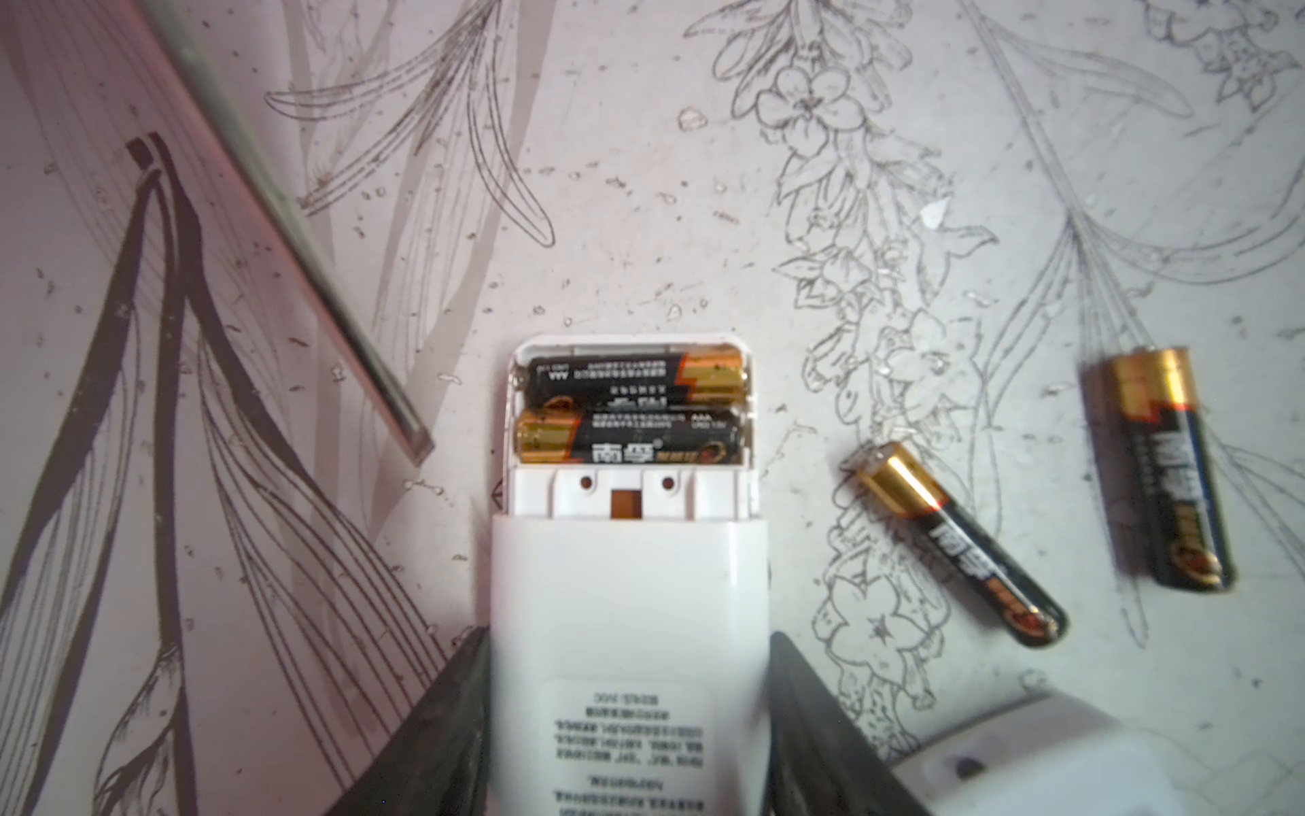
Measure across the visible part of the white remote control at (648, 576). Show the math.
True size ≈ 5.3 cm
Edges: (491, 576), (769, 576)
Size in the image = 769 - 491 = 278 px
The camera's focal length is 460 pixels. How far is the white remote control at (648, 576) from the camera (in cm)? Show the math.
Depth = focal length × true size / size in the image = 460 × 5.3 / 278 = 8.8 cm
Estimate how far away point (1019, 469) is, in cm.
9.6
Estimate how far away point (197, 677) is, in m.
0.108
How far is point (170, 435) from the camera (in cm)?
11.3
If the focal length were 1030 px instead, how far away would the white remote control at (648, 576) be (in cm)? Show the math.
Depth = focal length × true size / size in the image = 1030 × 5.3 / 278 = 19.6 cm
